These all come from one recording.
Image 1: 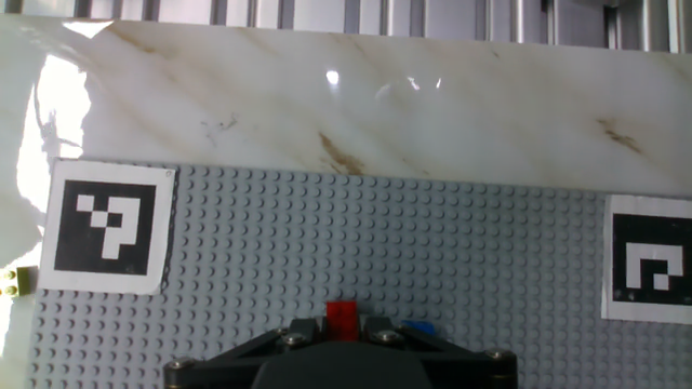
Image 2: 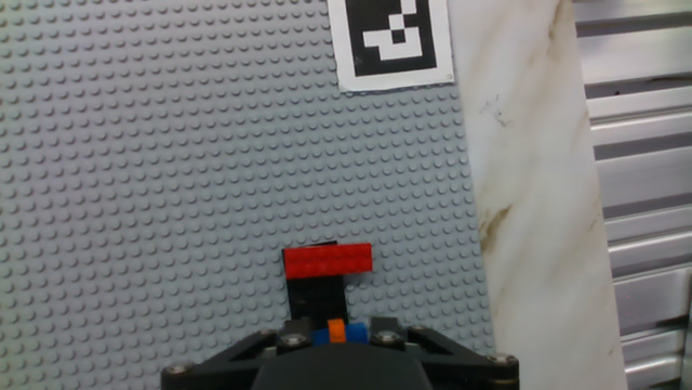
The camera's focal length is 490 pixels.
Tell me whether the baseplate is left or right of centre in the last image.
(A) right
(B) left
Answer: B
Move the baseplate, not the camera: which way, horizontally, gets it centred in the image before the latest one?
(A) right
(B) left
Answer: B
